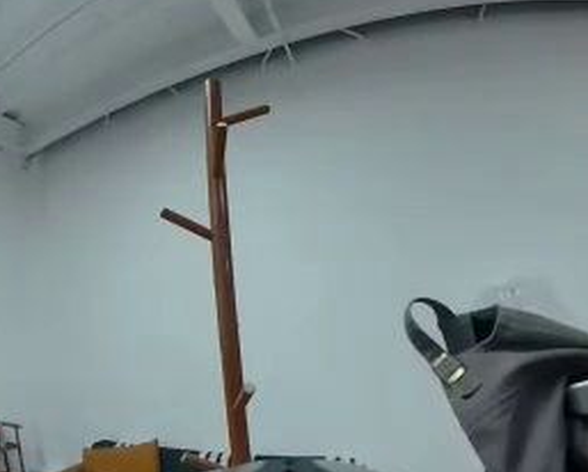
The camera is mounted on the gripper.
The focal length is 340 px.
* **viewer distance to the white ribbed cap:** not in the image
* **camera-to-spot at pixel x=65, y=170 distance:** 2.31 meters
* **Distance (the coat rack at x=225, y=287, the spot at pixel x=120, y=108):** 2.28 meters
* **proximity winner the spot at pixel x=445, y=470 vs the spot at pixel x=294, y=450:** the spot at pixel x=445, y=470
